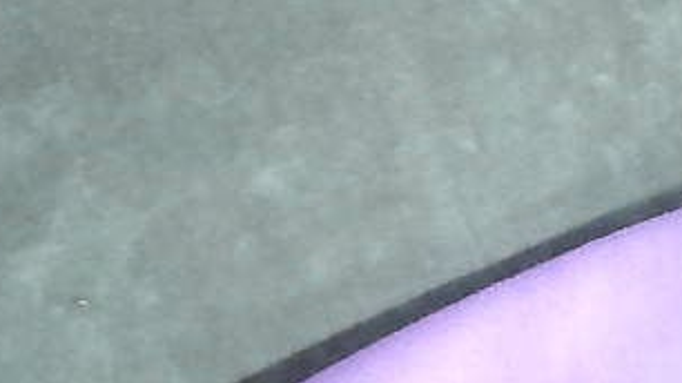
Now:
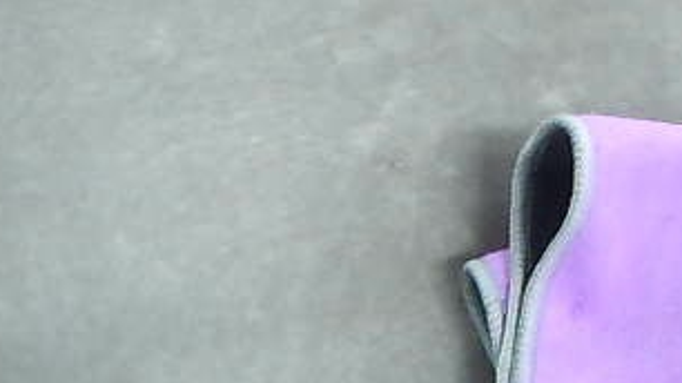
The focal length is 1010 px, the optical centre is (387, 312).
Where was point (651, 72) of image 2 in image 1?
[378, 130]
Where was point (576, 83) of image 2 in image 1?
[294, 156]
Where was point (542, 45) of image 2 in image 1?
[249, 106]
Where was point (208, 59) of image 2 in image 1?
out of view
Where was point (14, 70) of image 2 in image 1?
out of view
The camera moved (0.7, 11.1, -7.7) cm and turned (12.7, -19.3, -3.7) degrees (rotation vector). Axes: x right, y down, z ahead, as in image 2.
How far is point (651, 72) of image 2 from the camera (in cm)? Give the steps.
Match in image 1: (378, 130)
Lens distortion: small
With the camera's turn undone = (378, 130) rotated by (-12.7, 19.3, 3.7) degrees = (734, 365)
Parallax in y = 365 - 72 = 293 px
Pixels from centre = 365 - 312 = 53 px
Depth = (focal length · move down - pixels from centre · move ahead) / parallax = (1010 · 11.1 - 53 · (-7.7)) / 293 = (11211 - (-408.1)) / 293 = 11619.1 / 293 = 39.7 cm
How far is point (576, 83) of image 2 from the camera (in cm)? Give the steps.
Match in image 1: (294, 156)
Lens distortion: small
With the camera's turn undone = (294, 156) rotated by (-12.7, 19.3, 3.7) degrees = (643, 388)
Parallax in y = 388 - 83 = 305 px
Pixels from centre = 388 - 312 = 76 px
Depth = (focal length · move down - pixels from centre · move ahead) / parallax = (1010 · 11.1 - 76 · (-7.7)) / 305 = (11211 - (-585.2)) / 305 = 11796.2 / 305 = 38.7 cm
